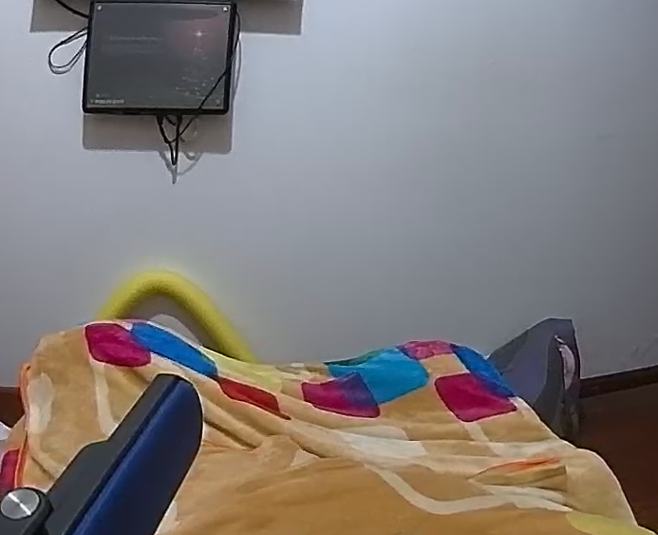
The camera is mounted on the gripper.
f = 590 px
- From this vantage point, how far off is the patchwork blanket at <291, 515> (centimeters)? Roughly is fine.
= 53
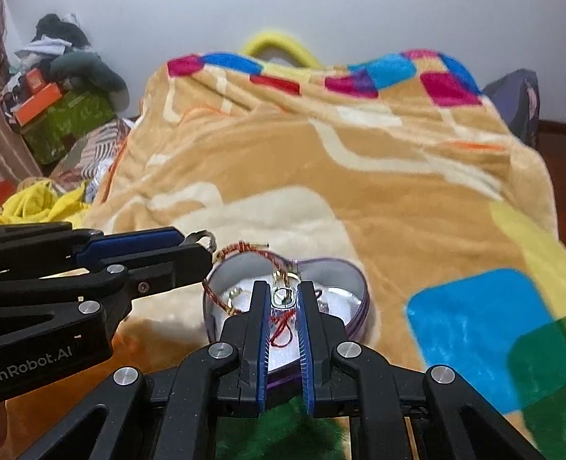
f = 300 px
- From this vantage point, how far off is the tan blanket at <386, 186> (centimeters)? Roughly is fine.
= 26
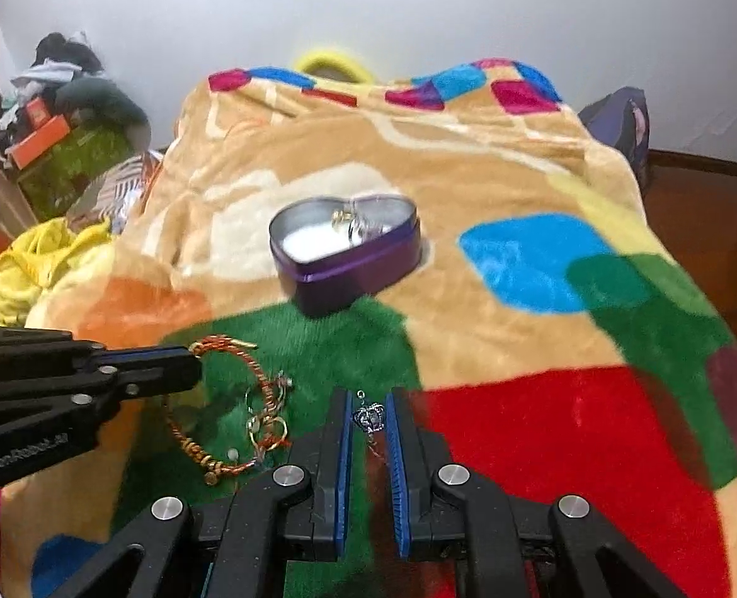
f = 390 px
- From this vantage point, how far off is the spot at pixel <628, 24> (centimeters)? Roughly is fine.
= 93
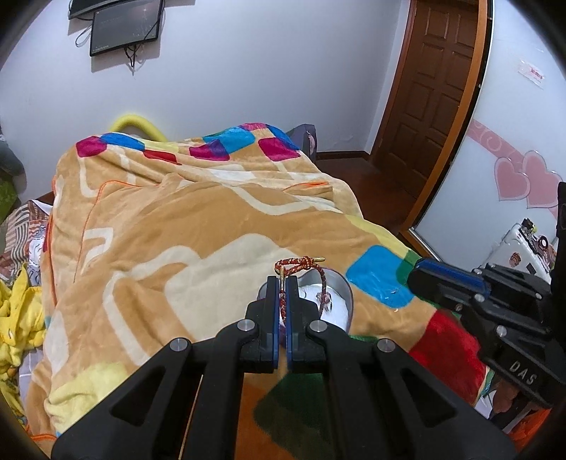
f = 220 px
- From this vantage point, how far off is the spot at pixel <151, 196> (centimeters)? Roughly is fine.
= 33
